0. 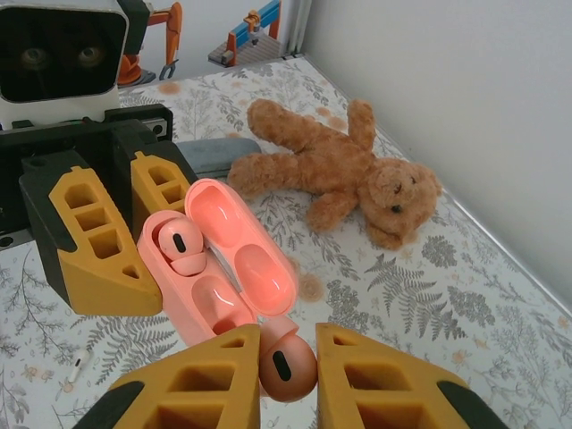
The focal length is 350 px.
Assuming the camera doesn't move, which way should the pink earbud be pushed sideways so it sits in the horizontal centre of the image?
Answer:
Right.
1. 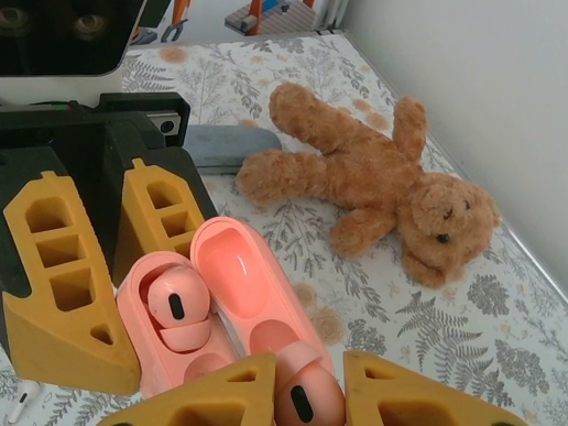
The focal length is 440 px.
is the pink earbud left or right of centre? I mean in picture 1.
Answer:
Left.
